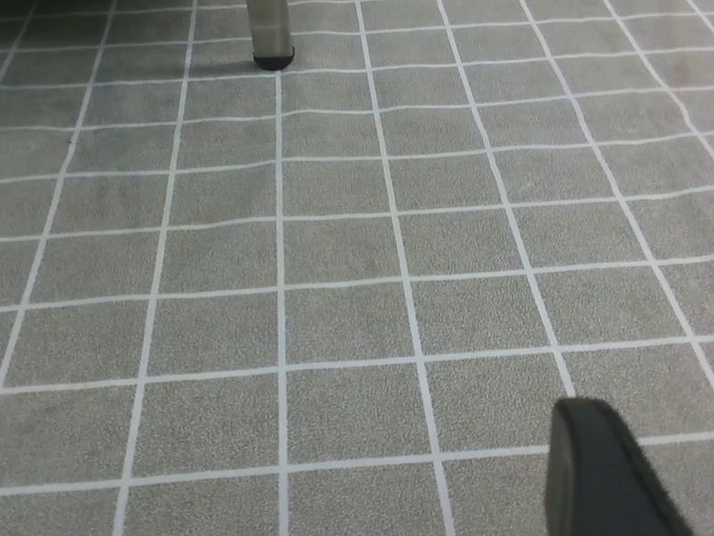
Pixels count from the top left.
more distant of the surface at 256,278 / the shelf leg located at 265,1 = shelf leg located at 265,1
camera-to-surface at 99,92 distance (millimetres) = 433
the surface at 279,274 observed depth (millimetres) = 319
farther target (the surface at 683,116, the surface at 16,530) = surface at 683,116
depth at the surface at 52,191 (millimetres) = 369
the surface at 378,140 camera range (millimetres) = 383
